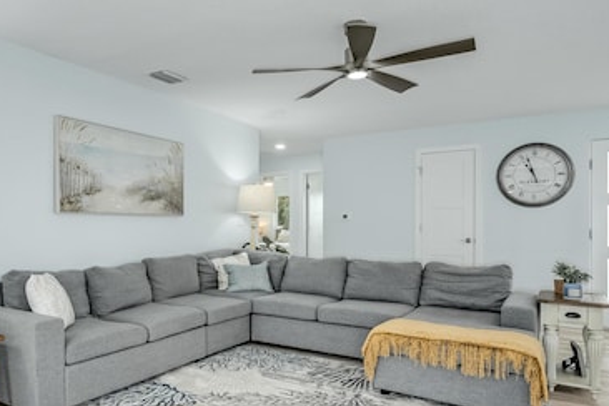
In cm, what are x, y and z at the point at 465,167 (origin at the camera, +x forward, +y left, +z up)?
(666, -199, 44)

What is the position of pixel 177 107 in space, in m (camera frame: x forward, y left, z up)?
(5.06, 1.37, 1.02)

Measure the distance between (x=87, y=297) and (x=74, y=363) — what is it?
88 cm

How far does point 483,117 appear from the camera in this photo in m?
6.33

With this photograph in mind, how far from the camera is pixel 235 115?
585 centimetres

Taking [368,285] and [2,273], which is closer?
[2,273]

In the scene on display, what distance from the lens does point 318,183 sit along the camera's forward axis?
30.8ft

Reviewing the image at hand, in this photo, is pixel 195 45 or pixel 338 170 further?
pixel 338 170

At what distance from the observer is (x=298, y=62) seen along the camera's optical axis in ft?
13.1

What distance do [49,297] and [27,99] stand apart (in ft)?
5.23

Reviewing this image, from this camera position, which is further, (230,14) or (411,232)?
(411,232)

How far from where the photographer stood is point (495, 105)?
18.9 feet

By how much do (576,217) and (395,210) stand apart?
203cm

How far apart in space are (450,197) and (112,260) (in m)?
4.44

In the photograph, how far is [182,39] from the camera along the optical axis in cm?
342

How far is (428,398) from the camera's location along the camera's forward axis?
3.21 metres

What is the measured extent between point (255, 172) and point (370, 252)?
2036 mm

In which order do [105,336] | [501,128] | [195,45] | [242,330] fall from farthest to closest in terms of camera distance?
1. [501,128]
2. [242,330]
3. [195,45]
4. [105,336]

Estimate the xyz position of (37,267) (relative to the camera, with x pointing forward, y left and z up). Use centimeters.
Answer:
(347, 210, -50)

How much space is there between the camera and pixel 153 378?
336 centimetres

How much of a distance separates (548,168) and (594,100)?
2.92 feet

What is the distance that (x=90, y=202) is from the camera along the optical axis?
3.94 meters

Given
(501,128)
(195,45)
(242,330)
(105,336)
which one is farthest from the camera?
(501,128)
